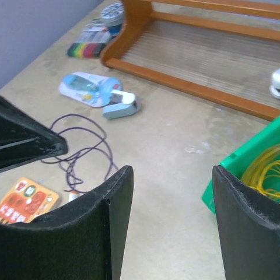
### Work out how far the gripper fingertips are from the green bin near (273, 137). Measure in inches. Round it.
8 inches.

